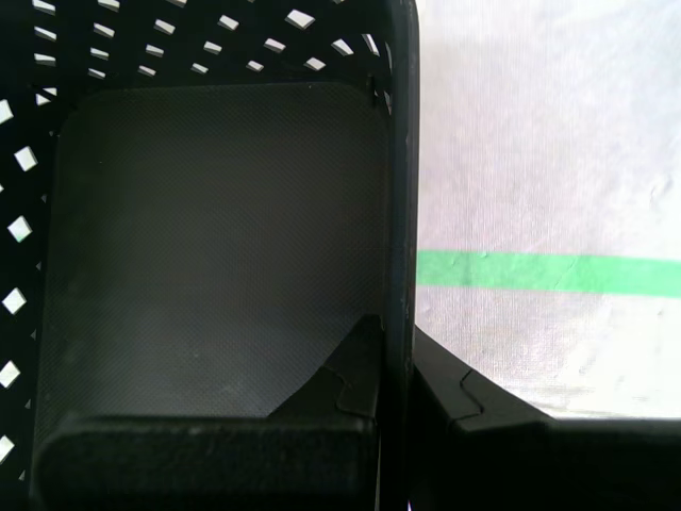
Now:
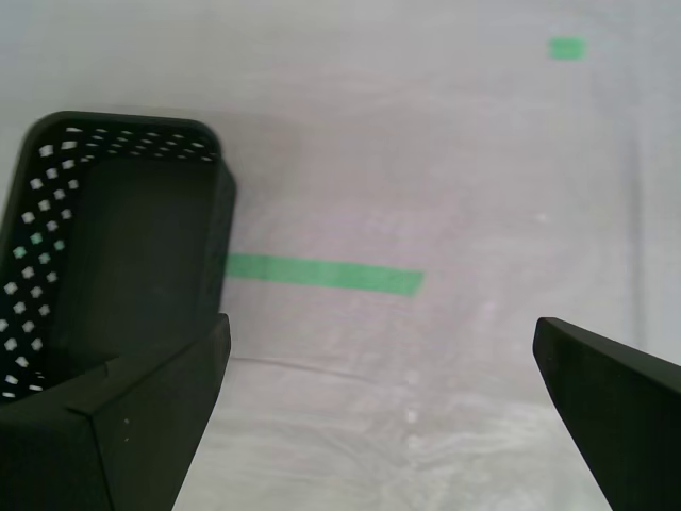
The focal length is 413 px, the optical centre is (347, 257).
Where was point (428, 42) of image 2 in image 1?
out of view
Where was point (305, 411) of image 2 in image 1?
hidden
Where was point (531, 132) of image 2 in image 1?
out of view
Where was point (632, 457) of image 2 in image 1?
on the gripper
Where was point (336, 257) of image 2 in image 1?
[572, 247]
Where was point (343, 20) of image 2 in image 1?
out of view
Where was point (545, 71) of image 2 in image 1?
out of view
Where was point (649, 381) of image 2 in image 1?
on the gripper
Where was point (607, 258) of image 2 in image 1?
out of view
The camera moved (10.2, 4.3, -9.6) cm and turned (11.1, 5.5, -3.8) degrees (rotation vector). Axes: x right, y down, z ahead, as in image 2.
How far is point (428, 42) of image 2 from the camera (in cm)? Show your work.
In image 1: out of view, so can't triangulate
Estimated depth ≈ 34.7 cm
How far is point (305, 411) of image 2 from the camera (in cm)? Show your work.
In image 1: hidden, so can't triangulate
Estimated depth ≈ 29.2 cm
